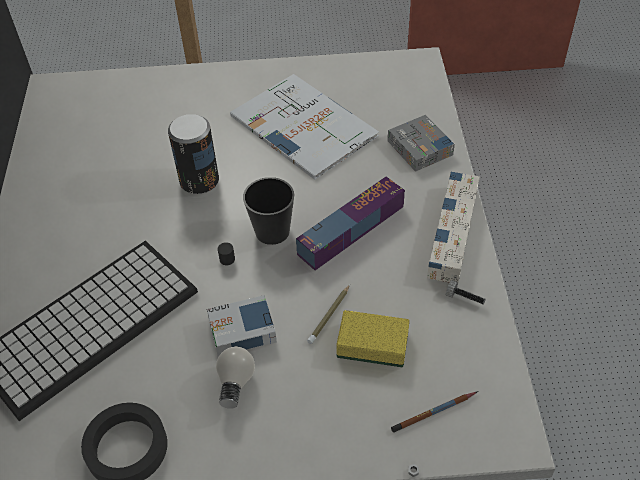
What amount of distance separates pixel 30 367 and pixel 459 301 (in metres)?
0.610

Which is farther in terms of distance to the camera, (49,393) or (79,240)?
(79,240)

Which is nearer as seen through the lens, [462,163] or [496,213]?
[462,163]

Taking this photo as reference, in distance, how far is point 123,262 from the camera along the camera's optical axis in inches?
47.80

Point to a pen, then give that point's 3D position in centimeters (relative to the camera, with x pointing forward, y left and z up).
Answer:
[431,412], at (105.1, -14.6, -22.6)

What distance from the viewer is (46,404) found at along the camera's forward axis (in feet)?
3.549

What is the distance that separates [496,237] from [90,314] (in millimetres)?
1197

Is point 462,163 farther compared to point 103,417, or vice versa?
point 462,163

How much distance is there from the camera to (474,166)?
7.290 feet

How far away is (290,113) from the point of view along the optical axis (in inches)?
56.43

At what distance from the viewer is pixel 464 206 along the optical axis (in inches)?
48.89

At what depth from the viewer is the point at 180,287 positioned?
1.181 metres

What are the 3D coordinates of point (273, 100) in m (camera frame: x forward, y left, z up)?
(1.457, 0.084, 0.253)

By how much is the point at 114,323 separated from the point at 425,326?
17.44 inches

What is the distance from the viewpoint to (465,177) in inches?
50.46

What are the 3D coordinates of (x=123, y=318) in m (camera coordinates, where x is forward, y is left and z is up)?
(1.148, 0.281, -0.112)

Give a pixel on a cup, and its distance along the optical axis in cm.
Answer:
(270, 201), 125.8 cm

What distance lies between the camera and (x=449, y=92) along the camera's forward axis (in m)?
1.473

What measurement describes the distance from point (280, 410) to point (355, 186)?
0.423 m
